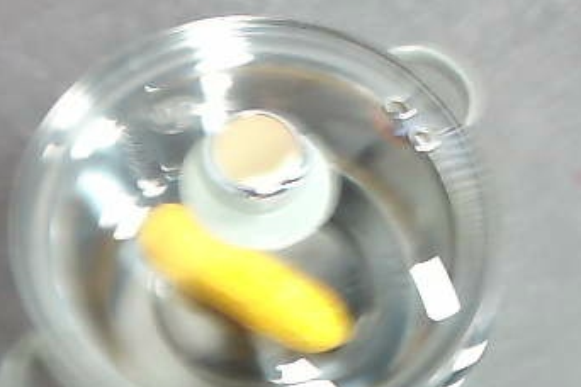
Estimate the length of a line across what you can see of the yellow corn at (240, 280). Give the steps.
Actual span ≈ 13.5 cm
Edge pixels: (142, 222), (344, 341)
Apparent span = sqrt((344 - 142)^2 + (341 - 222)^2) = 234 px
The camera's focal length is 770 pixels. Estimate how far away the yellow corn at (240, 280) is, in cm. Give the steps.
Distance from the camera = focal length * actual span / apparent span = 770 * 13.5 / 234 = 44.4 cm
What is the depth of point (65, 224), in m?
0.40
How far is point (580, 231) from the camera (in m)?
0.55
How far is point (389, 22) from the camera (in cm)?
61.2
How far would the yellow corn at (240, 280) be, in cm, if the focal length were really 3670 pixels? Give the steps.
Distance from the camera = focal length * actual span / apparent span = 3670 * 13.5 / 234 = 211.7 cm
